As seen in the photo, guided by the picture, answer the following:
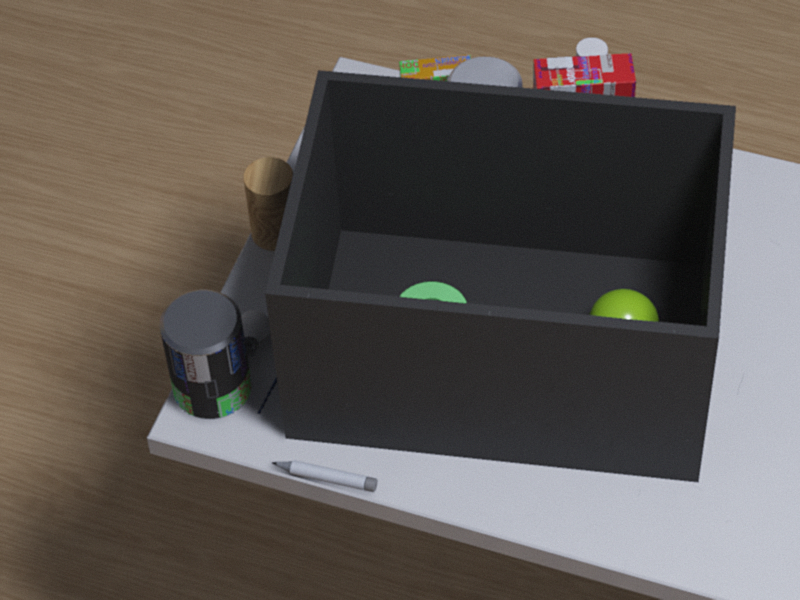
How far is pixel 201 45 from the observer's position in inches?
126.07

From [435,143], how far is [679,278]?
27.8cm

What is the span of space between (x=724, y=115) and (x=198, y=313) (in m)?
0.503

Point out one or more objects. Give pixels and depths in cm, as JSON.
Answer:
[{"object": "marker", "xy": [329, 475], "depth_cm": 191.4}]

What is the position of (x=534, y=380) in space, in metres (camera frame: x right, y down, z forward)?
(0.116, 0.069, 1.822)

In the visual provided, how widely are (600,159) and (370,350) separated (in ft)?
1.001

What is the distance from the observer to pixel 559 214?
2.030 m

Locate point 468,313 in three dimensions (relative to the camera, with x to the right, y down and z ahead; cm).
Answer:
(5.7, 1.1, 176.0)

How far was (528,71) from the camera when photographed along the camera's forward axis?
3.146 meters

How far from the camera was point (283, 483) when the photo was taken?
6.369 ft

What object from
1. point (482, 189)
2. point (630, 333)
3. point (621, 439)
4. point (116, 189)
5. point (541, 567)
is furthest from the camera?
point (116, 189)

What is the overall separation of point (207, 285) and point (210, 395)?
996 mm

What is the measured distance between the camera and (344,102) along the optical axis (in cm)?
194.9

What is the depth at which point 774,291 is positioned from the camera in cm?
203.8

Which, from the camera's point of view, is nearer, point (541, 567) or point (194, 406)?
point (194, 406)

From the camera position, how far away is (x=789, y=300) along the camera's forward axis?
2031 millimetres

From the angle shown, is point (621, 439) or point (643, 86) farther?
point (643, 86)

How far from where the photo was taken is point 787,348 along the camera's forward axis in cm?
199.7
